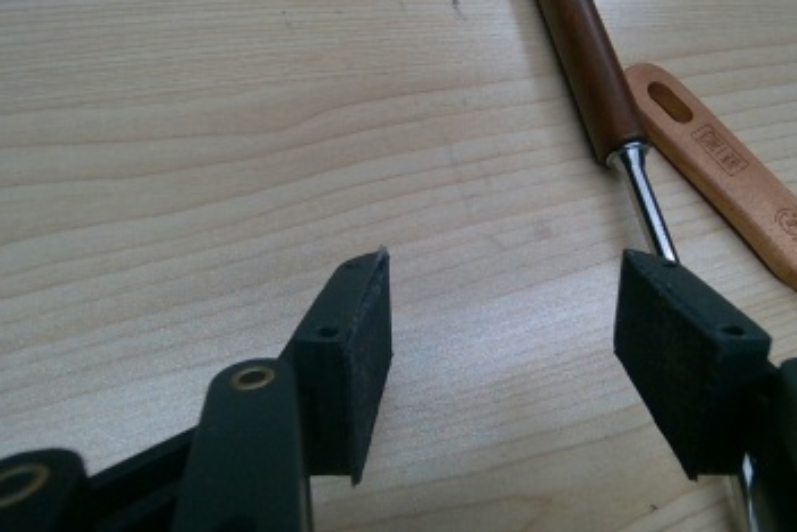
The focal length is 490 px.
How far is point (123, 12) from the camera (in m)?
0.164
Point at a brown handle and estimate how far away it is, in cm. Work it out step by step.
Position in the image: (573, 23)
Edge pixels: (566, 78), (617, 59)
Size in pixels = √((617 − 566)² + (78 − 59)²) = 54 px
True size ≈ 1.8 cm
Depth = focal length × true size / size in pixels = 490 × 1.8 / 54 = 16.3 cm
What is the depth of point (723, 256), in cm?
16.1
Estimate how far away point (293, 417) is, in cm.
5.9
